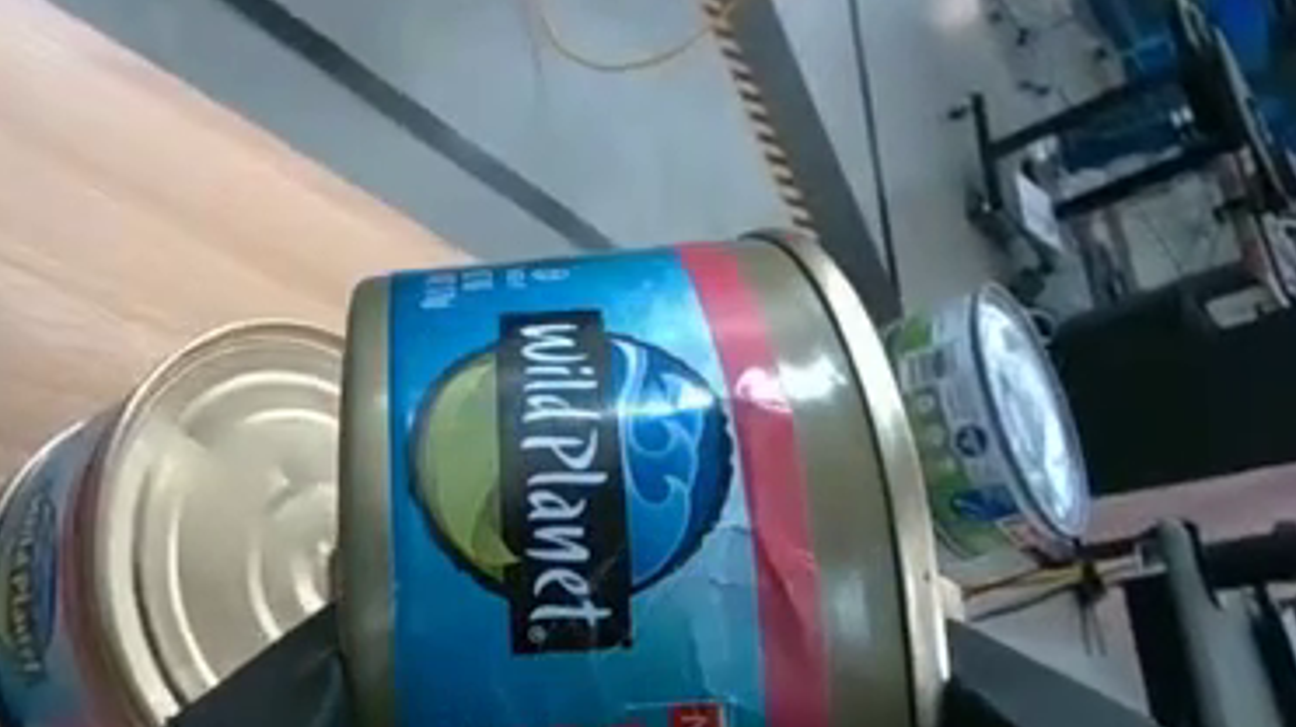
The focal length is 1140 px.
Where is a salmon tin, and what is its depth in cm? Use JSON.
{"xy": [637, 651], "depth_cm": 8.3}
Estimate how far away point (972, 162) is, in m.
4.572
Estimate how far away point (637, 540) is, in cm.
8.5
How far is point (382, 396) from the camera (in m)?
0.092
